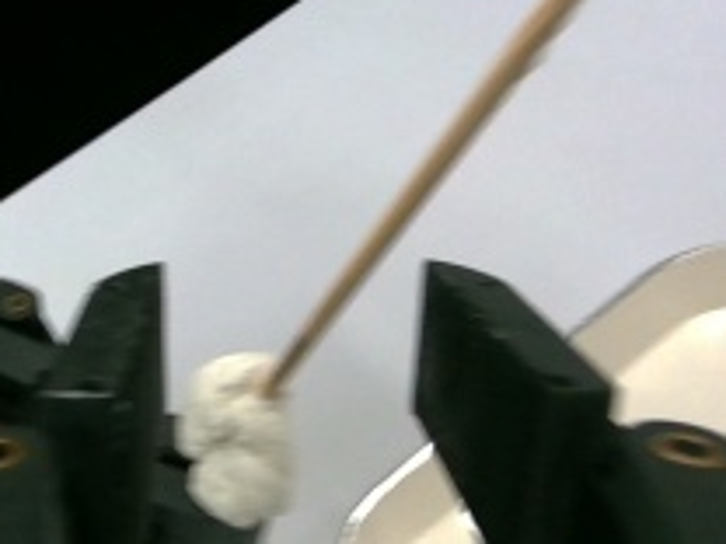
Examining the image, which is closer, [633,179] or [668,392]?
[668,392]

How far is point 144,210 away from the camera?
0.373 m

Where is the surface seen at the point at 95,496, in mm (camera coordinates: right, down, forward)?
(-26, 22, 71)

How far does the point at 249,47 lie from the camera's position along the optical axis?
0.478 metres

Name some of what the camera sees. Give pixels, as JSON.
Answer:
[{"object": "skewer", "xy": [469, 120]}]

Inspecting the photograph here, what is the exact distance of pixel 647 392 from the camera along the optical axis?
21.5 centimetres

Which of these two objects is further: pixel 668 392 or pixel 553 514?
pixel 668 392

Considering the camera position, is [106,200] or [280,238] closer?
[280,238]

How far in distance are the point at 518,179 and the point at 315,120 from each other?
0.125 meters

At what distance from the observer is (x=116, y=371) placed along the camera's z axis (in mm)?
72

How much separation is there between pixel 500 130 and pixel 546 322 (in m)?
0.248

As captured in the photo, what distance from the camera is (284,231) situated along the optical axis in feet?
1.060

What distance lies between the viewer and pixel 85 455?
69mm

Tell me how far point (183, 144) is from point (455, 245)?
0.195 metres

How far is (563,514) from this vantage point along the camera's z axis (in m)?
0.077

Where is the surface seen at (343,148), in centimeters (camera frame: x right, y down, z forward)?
(-1.0, -5.7, 35.3)

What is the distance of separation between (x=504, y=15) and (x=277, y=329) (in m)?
0.208

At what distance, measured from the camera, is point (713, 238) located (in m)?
0.247
